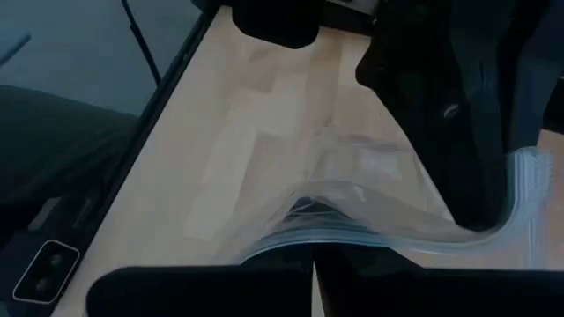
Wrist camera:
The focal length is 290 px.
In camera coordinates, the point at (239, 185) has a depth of 0.303 m.
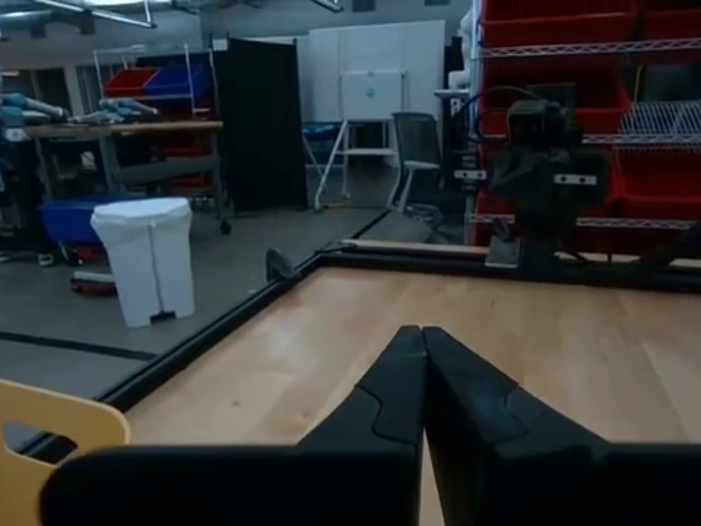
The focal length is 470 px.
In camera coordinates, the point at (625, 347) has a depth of 0.505 m.
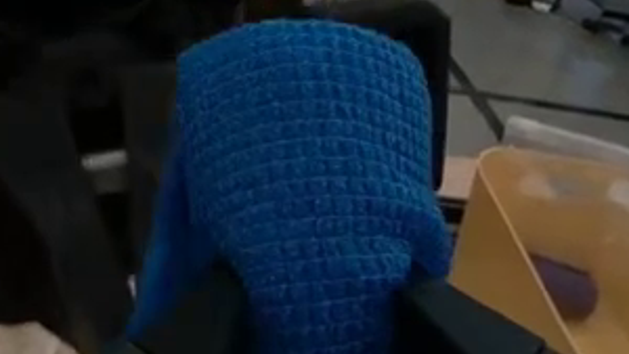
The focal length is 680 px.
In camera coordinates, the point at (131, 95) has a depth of 0.150 m.
